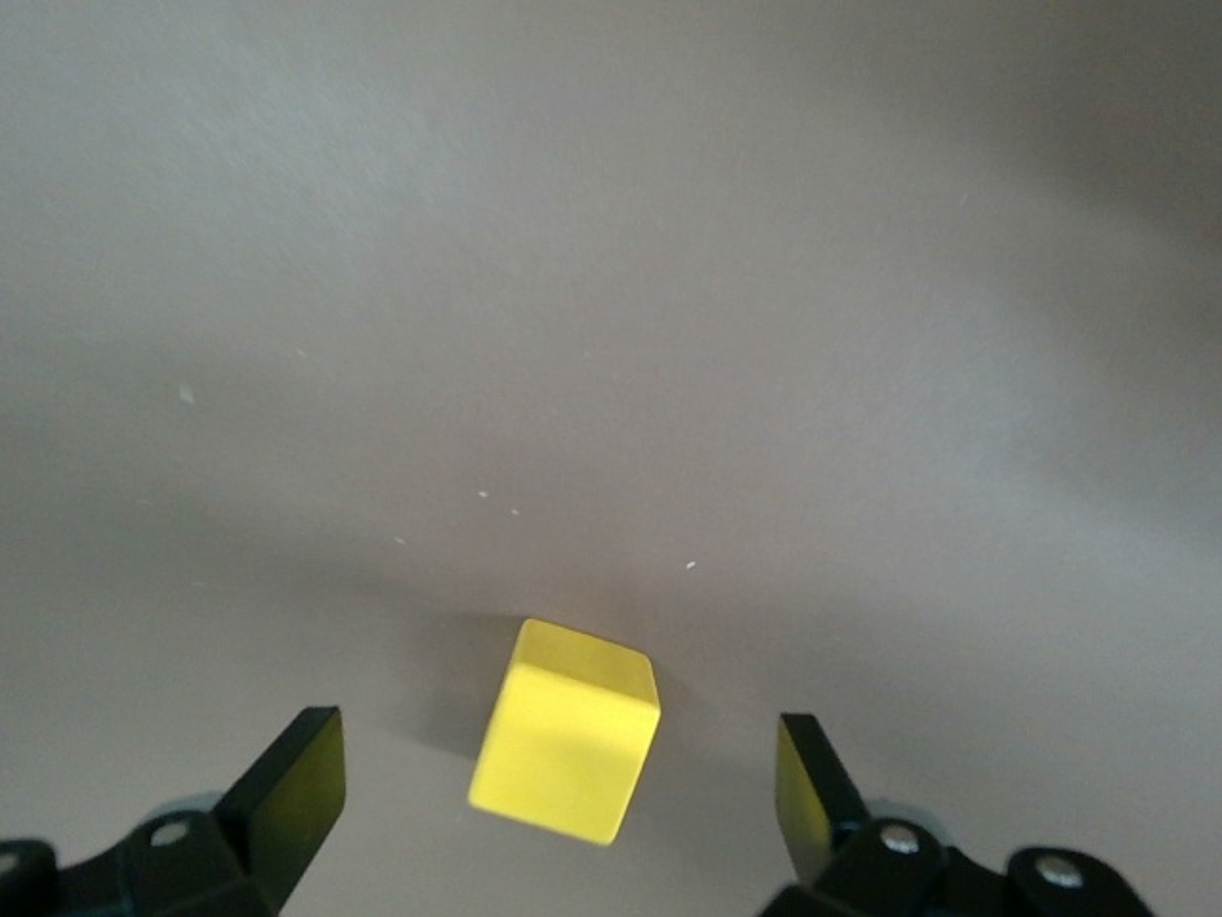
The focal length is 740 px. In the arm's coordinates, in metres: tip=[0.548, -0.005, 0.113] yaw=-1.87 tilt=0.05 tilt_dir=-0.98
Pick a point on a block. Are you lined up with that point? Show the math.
Block: pixel (568, 730)
Where the gripper would land: (574, 598)
Error right in the image ~ -0.002 m
Error up in the image ~ -0.029 m
Image right, in the arm's axes = (cos(yaw), sin(yaw)) = (cos(-1.87), sin(-1.87)) = (-0.295, -0.956)
Image up, in the arm's axes = (-sin(yaw), cos(yaw)) = (0.956, -0.295)
Move = error right * image right + error up * image up = -0.002 * (-0.295, -0.956) + (-0.029) * (0.956, -0.295) = (-0.027, 0.010) m
Target = tip + move = (0.548, -0.005) + (-0.027, 0.010) = (0.521, 0.005) m
Length of the move = sqrt((-0.027)**2 + 0.010**2) = 0.029 m
Lined up (within 0.02 m)? 0.029 >= 0.02, so no
